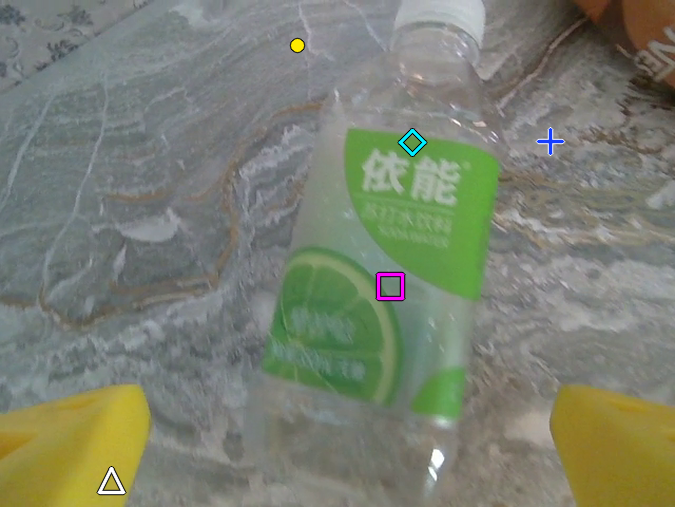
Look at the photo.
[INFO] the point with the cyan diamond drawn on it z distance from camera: 0.113 m
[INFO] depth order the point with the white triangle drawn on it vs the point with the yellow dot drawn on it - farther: the point with the yellow dot drawn on it
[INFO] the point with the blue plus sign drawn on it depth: 0.165 m
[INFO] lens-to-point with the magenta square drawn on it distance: 0.105 m
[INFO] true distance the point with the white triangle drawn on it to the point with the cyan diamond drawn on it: 0.105 m
